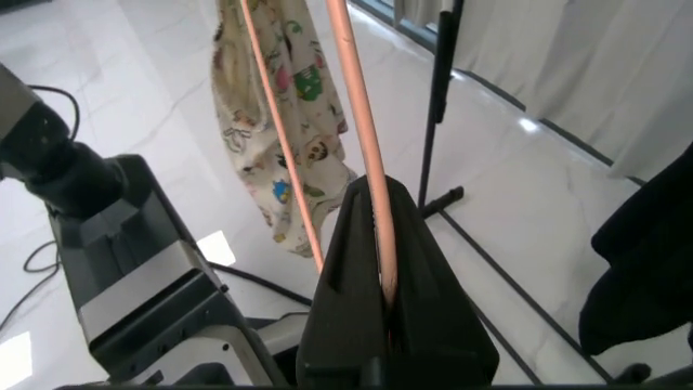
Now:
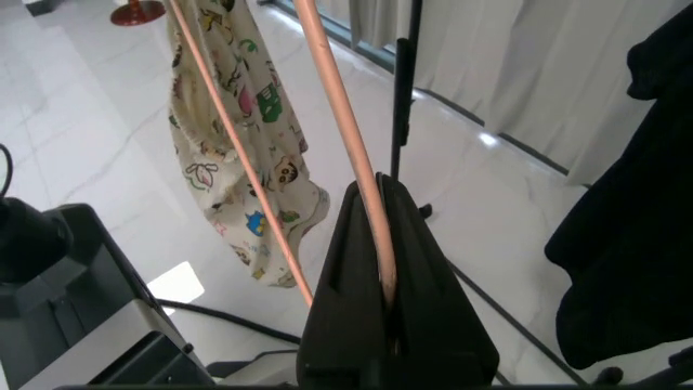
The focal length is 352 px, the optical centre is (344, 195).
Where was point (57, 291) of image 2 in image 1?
[114, 228]
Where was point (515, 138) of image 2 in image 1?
[558, 125]
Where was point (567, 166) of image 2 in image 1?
[612, 157]
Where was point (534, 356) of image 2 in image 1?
[556, 344]
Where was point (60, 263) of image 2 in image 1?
[116, 204]
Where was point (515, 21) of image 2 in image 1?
out of view
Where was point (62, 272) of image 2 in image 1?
[118, 212]
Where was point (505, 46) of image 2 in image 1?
[555, 26]
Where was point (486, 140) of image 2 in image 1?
[527, 125]
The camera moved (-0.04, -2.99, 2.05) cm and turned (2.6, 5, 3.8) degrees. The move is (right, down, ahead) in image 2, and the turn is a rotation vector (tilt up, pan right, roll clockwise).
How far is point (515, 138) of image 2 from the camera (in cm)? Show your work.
Match in image 1: (558, 125)
Lens distortion: small
With the camera's turn undone = (558, 125) rotated by (-2.6, -5, -3.8) degrees = (512, 132)
Parallax in y = 132 - 138 = -6 px, too small to triangulate
Depth by eye ≈ 153.7 cm
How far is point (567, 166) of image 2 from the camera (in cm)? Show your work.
Match in image 1: (612, 157)
Lens distortion: small
With the camera's turn undone = (612, 157) rotated by (-2.6, -5, -3.8) degrees = (563, 159)
Parallax in y = 159 - 166 = -7 px, too small to triangulate
Depth by eye ≈ 140.2 cm
